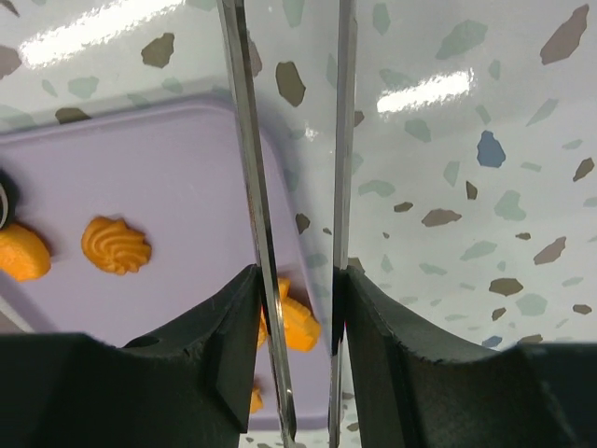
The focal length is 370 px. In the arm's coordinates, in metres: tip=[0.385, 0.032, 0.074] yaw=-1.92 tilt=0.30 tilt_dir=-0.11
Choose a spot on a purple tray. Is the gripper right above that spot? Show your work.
Purple tray: pixel (160, 167)
Where the gripper would land: (312, 196)
Offset right in the image ≈ -0.081 m
Offset up in the image ≈ 0.016 m
Image right, in the arm's axes = (cos(yaw), sin(yaw)) = (cos(-1.92), sin(-1.92)) = (-0.342, -0.940)
Image up, in the arm's axes = (-sin(yaw), cos(yaw)) = (0.940, -0.342)
Move = offset right * image right + offset up * image up = -0.081 * (-0.342, -0.940) + 0.016 * (0.940, -0.342) = (0.043, 0.071) m
Target = tip + move = (0.385, 0.032) + (0.043, 0.071) = (0.428, 0.103) m
Distance to move = sqrt(0.043^2 + 0.071^2) = 0.083 m
Lined up (within 0.02 m)? 0.083 >= 0.02, so no
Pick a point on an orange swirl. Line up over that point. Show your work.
Orange swirl: pixel (113, 246)
Where the gripper would land: (312, 196)
Offset right in the image ≈ -0.118 m
Offset up in the image ≈ -0.032 m
Image right, in the arm's axes = (cos(yaw), sin(yaw)) = (cos(-1.92), sin(-1.92)) = (-0.342, -0.940)
Image up, in the arm's axes = (-sin(yaw), cos(yaw)) = (0.940, -0.342)
Move = offset right * image right + offset up * image up = -0.118 * (-0.342, -0.940) + (-0.032) * (0.940, -0.342) = (0.010, 0.122) m
Target = tip + move = (0.385, 0.032) + (0.010, 0.122) = (0.395, 0.154) m
Distance to move = sqrt(0.010^2 + 0.122^2) = 0.122 m
Lined up to begin with (within 0.02 m)? 0.122 >= 0.02, so no
